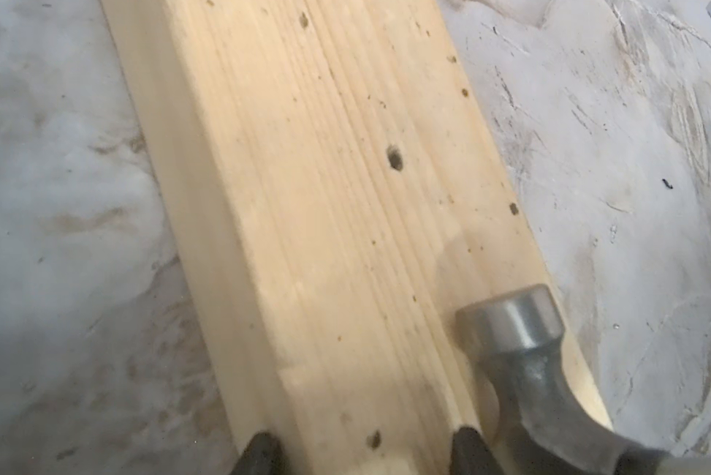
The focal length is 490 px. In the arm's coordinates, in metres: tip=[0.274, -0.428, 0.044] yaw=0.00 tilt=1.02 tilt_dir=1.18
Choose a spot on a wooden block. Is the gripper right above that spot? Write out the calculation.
Wooden block: at (346, 217)
Where the gripper would land: (364, 456)
Offset right in the picture ≈ -0.009 m
Offset up in the picture ≈ 0.042 m
Picture right, in the arm's axes = (cos(yaw), sin(yaw)) = (cos(0.00), sin(0.00)) = (1.000, 0.000)
Picture up, in the arm's axes = (-sin(yaw), cos(yaw)) = (0.000, 1.000)
Move = offset right × picture right + offset up × picture up = -0.009 × (1.000, 0.000) + 0.042 × (0.000, 1.000) = (-0.009, 0.042) m
New position = tip + move = (0.274, -0.428) + (-0.009, 0.042) = (0.265, -0.386) m
Distance to move = √((-0.009)² + 0.042²) = 0.043 m
Lined up (within 0.02 m)? 0.043 ≥ 0.02, so no
